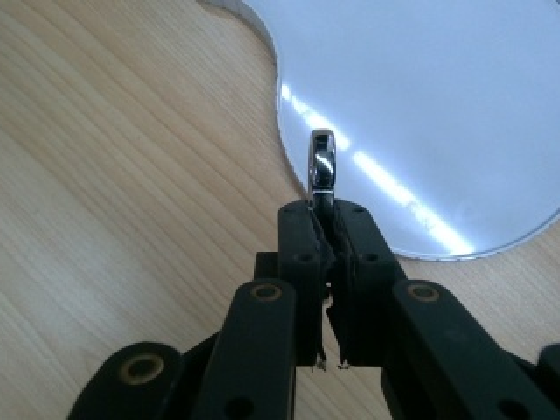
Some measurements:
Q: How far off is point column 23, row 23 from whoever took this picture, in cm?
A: Somewhere near 22.8 cm.
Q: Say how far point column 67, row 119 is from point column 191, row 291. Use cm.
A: Looks like 12.2 cm.
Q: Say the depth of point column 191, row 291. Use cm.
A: Around 20.7 cm.
